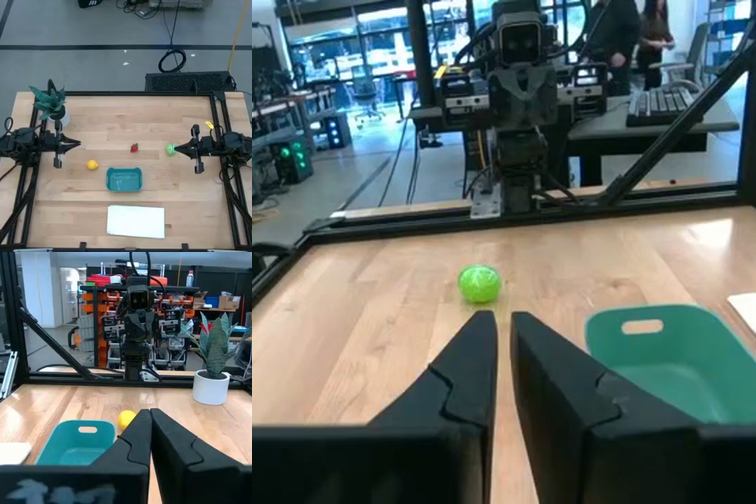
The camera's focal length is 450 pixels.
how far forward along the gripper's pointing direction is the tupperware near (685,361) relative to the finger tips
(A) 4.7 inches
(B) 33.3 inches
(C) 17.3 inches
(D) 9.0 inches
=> (D) 9.0 inches
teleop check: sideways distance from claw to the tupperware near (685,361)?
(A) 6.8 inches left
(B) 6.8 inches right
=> (B) 6.8 inches right
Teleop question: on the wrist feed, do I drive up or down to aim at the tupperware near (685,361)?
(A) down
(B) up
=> (A) down
